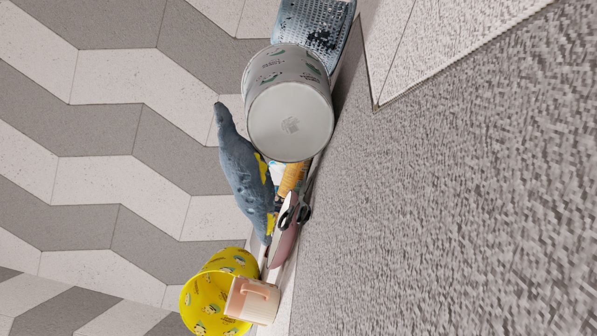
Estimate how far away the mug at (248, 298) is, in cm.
91.9
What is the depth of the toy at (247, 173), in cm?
94.4
